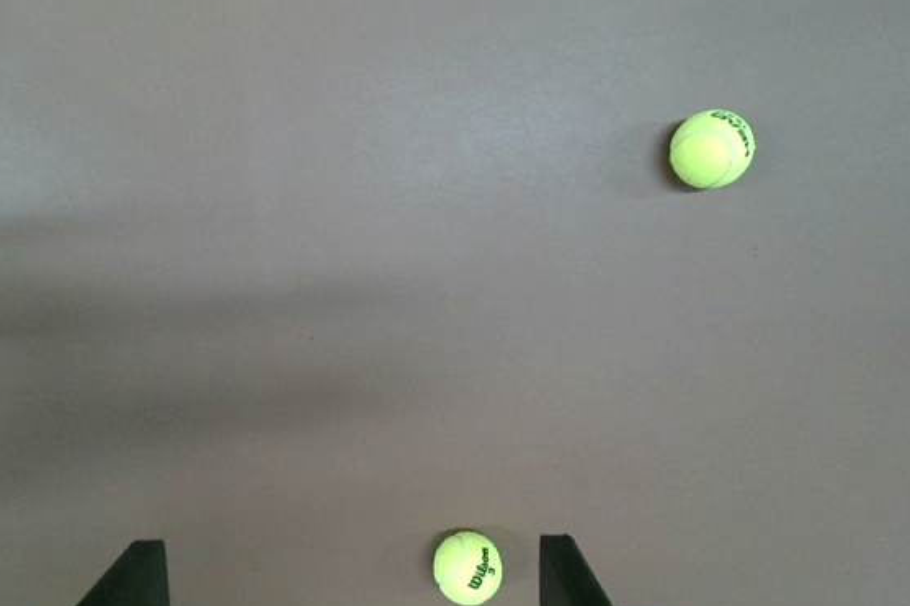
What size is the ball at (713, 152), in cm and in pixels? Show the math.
Real size ≈ 6.4 cm
Edges: (713, 110), (713, 187)
Apparent size = 187 - 110 = 77 px
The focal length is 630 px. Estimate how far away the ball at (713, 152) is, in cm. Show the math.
Depth = focal length * real size / apparent size = 630 * 6.4 / 77 = 52.4 cm
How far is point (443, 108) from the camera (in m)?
0.578
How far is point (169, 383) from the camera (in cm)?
63.6
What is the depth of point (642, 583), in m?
0.670
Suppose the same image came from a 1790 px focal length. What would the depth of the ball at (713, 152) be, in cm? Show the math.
Depth = focal length * real size / apparent size = 1790 * 6.4 / 77 = 148.8 cm
